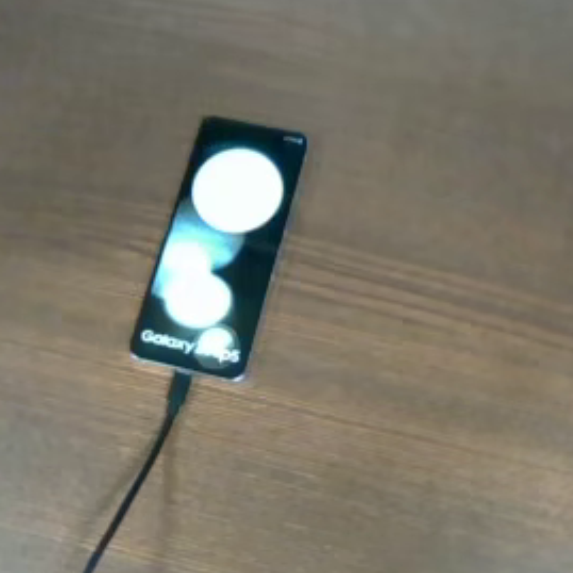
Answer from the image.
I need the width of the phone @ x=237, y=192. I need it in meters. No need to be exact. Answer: ~0.07 m
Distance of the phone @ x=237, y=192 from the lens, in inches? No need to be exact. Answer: ~17 in
